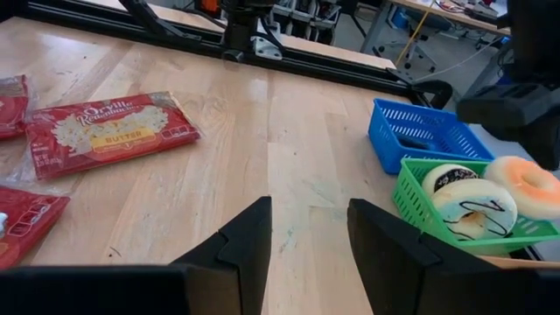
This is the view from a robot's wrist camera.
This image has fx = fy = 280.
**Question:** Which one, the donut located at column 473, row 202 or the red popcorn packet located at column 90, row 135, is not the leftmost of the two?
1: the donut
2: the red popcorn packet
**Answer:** 1

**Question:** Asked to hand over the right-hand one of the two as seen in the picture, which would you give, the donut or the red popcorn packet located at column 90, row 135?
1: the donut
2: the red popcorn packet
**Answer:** 1

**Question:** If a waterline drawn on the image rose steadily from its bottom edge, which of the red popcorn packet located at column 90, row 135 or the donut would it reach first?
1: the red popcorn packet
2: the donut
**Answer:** 2

